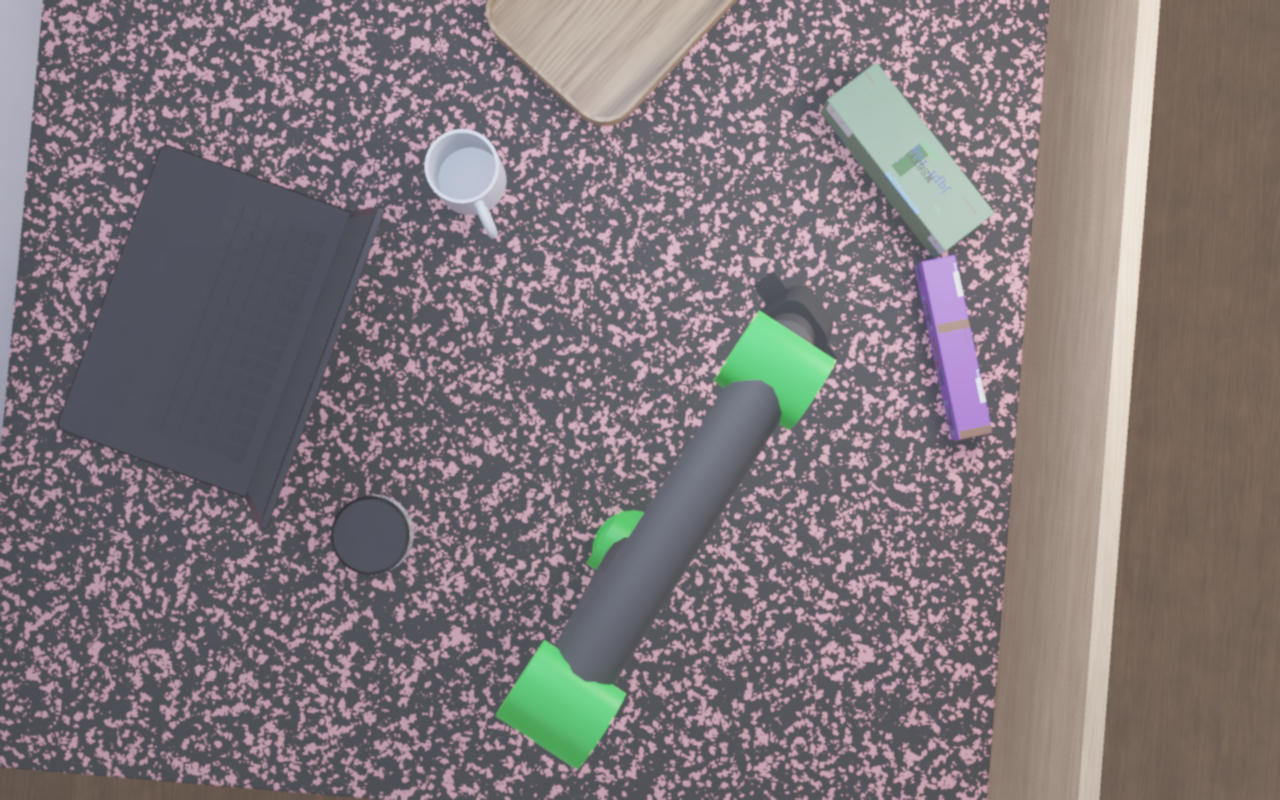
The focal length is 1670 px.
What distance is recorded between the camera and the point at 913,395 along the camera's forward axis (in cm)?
181.0

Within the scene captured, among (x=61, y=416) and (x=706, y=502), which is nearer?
(x=706, y=502)

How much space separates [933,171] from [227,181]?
2.482 feet

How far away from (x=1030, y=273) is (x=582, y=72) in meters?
0.62

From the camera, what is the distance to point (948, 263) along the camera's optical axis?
176.6 centimetres

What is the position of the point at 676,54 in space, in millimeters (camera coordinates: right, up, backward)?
(39, 372, -1793)

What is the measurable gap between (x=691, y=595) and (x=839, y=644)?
169mm

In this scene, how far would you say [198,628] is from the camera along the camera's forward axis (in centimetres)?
180.4

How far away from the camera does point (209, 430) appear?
5.896 ft

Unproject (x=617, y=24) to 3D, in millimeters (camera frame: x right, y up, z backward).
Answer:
(-25, 410, -1818)

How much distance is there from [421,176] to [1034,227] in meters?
0.76

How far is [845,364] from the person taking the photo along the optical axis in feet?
5.94

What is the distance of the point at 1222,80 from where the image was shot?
2568 millimetres

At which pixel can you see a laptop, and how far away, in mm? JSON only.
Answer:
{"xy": [219, 326], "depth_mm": 1801}

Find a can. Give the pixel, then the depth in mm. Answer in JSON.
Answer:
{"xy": [372, 534], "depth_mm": 1772}

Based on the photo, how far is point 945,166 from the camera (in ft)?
5.72

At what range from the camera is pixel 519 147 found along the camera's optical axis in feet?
5.96

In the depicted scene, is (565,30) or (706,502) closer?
(706,502)
